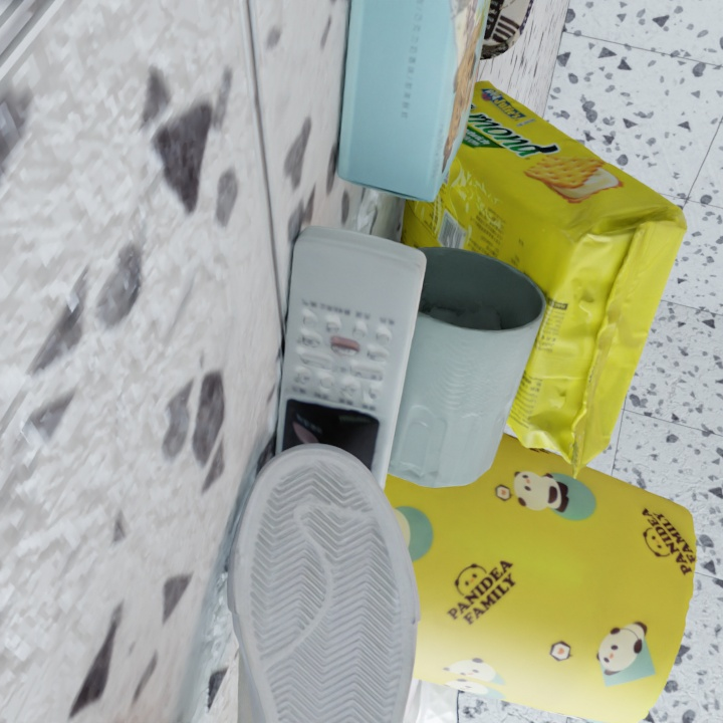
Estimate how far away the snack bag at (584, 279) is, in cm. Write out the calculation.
Edge pixels: (657, 191), (514, 435)
Actual size ≈ 17.3 cm
Apparent size = √((657 - 514)² + (435 - 191)²) = 283 px
Focal length ≈ 920 px
Depth = focal length × actual size / apparent size = 920 × 17.3 / 283 = 56.2 cm
